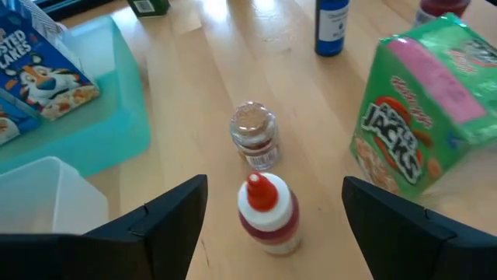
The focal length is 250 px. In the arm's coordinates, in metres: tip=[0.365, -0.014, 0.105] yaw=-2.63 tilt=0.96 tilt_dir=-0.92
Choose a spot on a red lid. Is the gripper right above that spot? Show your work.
Red lid: at (261, 189)
Where the gripper would land: (276, 195)
Error right in the image ≈ -0.006 m
Error up in the image ≈ 0.001 m
Image right, in the arm's axes = (cos(yaw), sin(yaw)) = (cos(-2.63), sin(-2.63)) = (-0.872, -0.490)
Image up, in the arm's axes = (-sin(yaw), cos(yaw)) = (0.490, -0.872)
Move = error right × image right + error up × image up = -0.006 × (-0.872, -0.490) + 0.001 × (0.490, -0.872) = (0.006, 0.002) m
Goal = tip + move = (0.365, -0.014) + (0.006, 0.002) = (0.371, -0.012) m
Length of the move = √(0.006² + 0.002²) = 0.006 m
Lined up (within 0.02 m)? 0.006 < 0.02, so yes
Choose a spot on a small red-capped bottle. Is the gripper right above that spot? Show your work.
Small red-capped bottle: at (268, 203)
Where the gripper would land: (276, 195)
Error right in the image ≈ -0.004 m
Error up in the image ≈ -0.003 m
Image right, in the arm's axes = (cos(yaw), sin(yaw)) = (cos(-2.63), sin(-2.63)) = (-0.872, -0.490)
Image up, in the arm's axes = (-sin(yaw), cos(yaw)) = (0.490, -0.872)
Move = error right × image right + error up × image up = -0.004 × (-0.872, -0.490) + (-0.003) × (0.490, -0.872) = (0.002, 0.005) m
Goal = tip + move = (0.365, -0.014) + (0.002, 0.005) = (0.367, -0.009) m
Length of the move = √(0.002² + 0.005²) = 0.005 m
Lined up (within 0.02 m)? 0.005 < 0.02, so yes
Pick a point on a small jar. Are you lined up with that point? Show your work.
Small jar: at (252, 123)
Where the gripper would land: (276, 195)
Error right in the image ≈ -0.019 m
Error up in the image ≈ 0.078 m
Image right, in the arm's axes = (cos(yaw), sin(yaw)) = (cos(-2.63), sin(-2.63)) = (-0.872, -0.490)
Image up, in the arm's axes = (-sin(yaw), cos(yaw)) = (0.490, -0.872)
Move = error right × image right + error up × image up = -0.019 × (-0.872, -0.490) + 0.078 × (0.490, -0.872) = (0.055, -0.059) m
Goal = tip + move = (0.365, -0.014) + (0.055, -0.059) = (0.420, -0.073) m
Length of the move = √(0.055² + (-0.059)²) = 0.081 m
Lined up (within 0.02 m)? 0.081 ≥ 0.02, so no
